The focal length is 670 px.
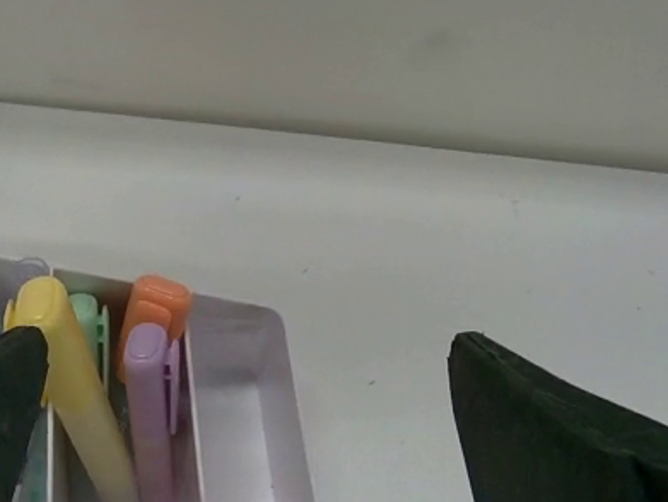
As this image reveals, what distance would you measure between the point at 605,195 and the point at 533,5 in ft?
0.554

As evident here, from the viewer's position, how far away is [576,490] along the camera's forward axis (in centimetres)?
9.1

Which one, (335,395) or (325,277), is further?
(325,277)

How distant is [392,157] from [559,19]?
0.131 metres

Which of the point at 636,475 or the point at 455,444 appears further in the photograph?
the point at 455,444

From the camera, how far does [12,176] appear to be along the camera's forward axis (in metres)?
0.377

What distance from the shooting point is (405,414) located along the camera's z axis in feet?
1.198

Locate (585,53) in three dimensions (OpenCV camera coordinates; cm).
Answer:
(15.2, -12.0, 42.5)

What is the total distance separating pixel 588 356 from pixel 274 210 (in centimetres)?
21.1

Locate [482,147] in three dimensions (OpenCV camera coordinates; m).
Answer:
(0.105, -0.074, 0.492)

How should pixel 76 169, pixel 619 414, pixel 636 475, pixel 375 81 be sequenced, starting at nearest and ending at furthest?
pixel 636 475 < pixel 619 414 < pixel 76 169 < pixel 375 81

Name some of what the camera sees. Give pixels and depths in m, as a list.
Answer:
- yellow marker [79, 400]: 0.204 m

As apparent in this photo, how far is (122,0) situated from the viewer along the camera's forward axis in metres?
0.354

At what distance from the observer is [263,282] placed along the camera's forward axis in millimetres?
385

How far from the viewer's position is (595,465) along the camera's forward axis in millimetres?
86

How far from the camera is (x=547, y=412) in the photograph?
100 mm

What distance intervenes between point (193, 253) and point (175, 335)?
0.448 feet

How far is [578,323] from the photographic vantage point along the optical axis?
1.412 feet
